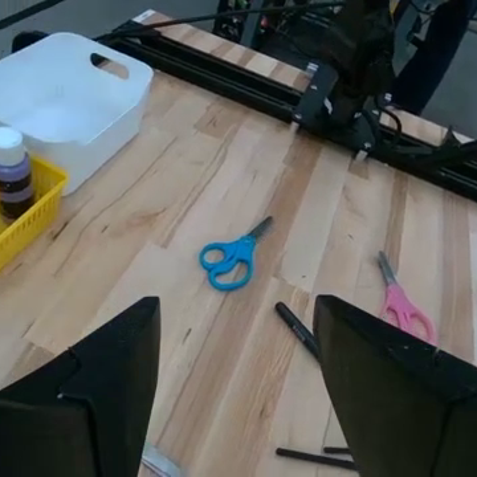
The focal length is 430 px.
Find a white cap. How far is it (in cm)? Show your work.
Position in the image: (4, 138)
Edge pixels: (6, 127), (6, 166)
Size in pixels = 166 - 127 = 39 px
True size ≈ 3.2 cm
Distance = focal length · true size / size in pixels = 430 · 3.2 / 39 = 35.3 cm
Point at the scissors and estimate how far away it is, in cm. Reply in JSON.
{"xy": [236, 251], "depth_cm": 45.4}
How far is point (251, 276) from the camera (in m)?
0.440
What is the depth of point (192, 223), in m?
0.475
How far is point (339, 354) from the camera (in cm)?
9.1
